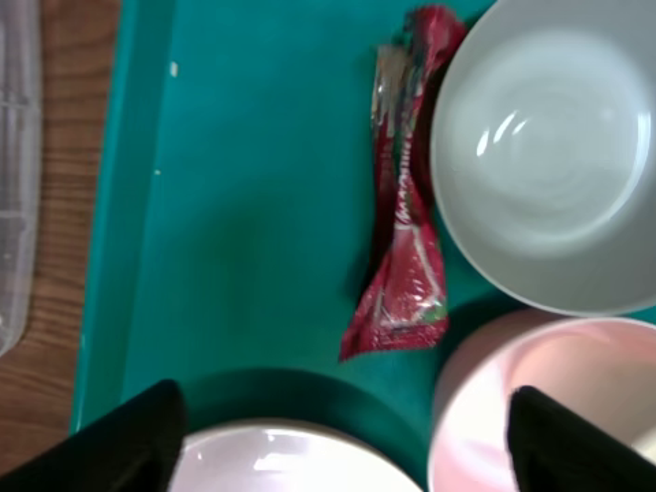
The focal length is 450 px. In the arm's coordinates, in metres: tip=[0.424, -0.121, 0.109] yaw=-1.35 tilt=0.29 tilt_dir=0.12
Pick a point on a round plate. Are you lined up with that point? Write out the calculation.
Round plate: at (245, 457)
Spot straight below the gripper: (339, 281)
Error right in the image ≈ -0.045 m
Error up in the image ≈ -0.087 m
Image right, in the arm's axes = (cos(yaw), sin(yaw)) = (cos(-1.35), sin(-1.35)) = (0.219, -0.976)
Image up, in the arm's axes = (-sin(yaw), cos(yaw)) = (0.976, 0.219)
Move = error right × image right + error up × image up = -0.045 × (0.219, -0.976) + (-0.087) × (0.976, 0.219) = (-0.095, 0.025) m
Goal = tip + move = (0.424, -0.121) + (-0.095, 0.025) = (0.329, -0.096) m
Distance to move = √((-0.095)² + 0.025²) = 0.098 m
Lined up (within 0.02 m)? 0.098 ≥ 0.02, so no
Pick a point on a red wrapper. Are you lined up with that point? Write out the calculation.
Red wrapper: at (399, 316)
Spot straight below the gripper: (339, 281)
Error right in the image ≈ 0.025 m
Error up in the image ≈ -0.010 m
Image right, in the arm's axes = (cos(yaw), sin(yaw)) = (cos(-1.35), sin(-1.35)) = (0.219, -0.976)
Image up, in the arm's axes = (-sin(yaw), cos(yaw)) = (0.976, 0.219)
Move = error right × image right + error up × image up = 0.025 × (0.219, -0.976) + (-0.010) × (0.976, 0.219) = (-0.004, -0.027) m
Goal = tip + move = (0.424, -0.121) + (-0.004, -0.027) = (0.420, -0.148) m
Distance to move = √((-0.004)² + (-0.027)²) = 0.027 m
Lined up (within 0.02 m)? 0.027 ≥ 0.02, so no
